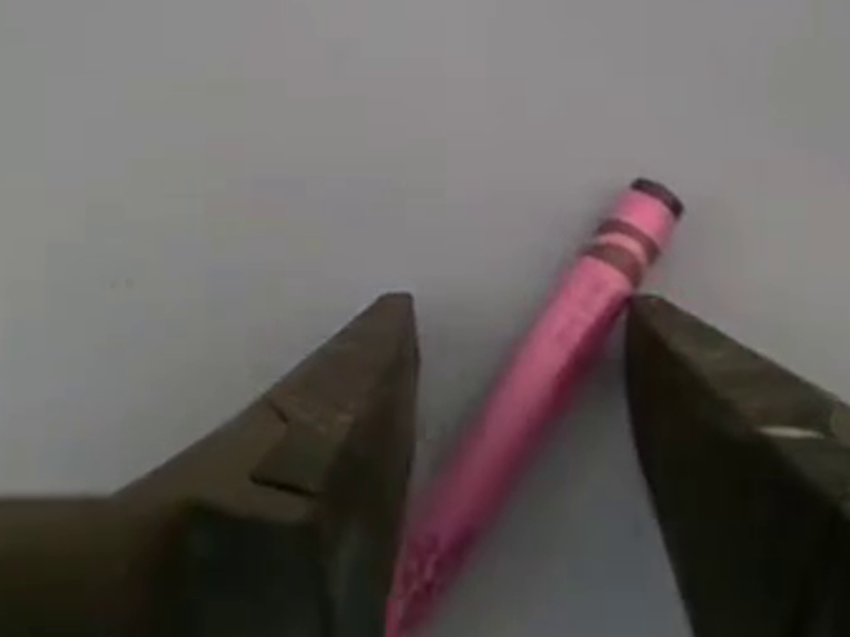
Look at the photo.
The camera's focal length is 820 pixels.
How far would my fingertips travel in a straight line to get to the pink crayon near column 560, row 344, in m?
0.006m.
